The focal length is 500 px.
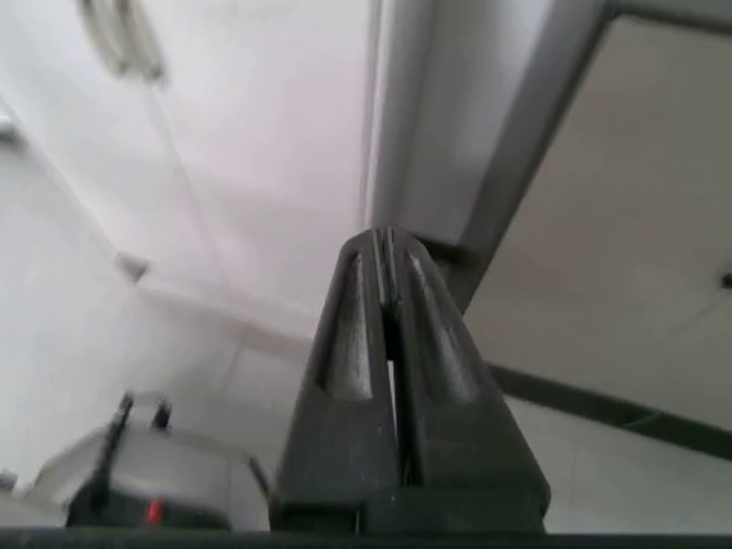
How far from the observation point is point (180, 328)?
1.05 m

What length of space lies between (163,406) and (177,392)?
0.07 m

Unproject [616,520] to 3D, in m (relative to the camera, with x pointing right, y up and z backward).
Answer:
(0.513, -0.506, -1.033)

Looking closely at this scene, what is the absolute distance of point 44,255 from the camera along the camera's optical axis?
3.622 ft

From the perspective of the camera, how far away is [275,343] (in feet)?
3.44

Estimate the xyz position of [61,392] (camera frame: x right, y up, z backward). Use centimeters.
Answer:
(-63.4, -24.6, -100.0)

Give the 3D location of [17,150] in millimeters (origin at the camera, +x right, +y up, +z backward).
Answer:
(-889, 317, -1215)

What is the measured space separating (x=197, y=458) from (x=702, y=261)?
0.83 m

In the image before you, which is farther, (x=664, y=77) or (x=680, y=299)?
(x=680, y=299)

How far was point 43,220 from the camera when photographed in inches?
44.88

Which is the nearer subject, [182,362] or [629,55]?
[629,55]

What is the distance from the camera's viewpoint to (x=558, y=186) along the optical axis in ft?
1.78

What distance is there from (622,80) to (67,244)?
3.762 feet

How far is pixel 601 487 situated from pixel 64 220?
1.34 m

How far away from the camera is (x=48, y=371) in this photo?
3.322 ft

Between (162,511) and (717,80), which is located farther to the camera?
(162,511)

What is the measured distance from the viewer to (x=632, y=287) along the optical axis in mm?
688

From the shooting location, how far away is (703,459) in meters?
1.09

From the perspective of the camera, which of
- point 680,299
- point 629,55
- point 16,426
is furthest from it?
point 16,426

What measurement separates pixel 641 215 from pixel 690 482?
2.672ft

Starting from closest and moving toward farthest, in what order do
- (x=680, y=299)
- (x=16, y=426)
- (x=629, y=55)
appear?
(x=629, y=55)
(x=680, y=299)
(x=16, y=426)

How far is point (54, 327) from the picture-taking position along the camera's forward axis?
1.04m

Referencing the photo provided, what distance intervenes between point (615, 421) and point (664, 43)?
0.93 m
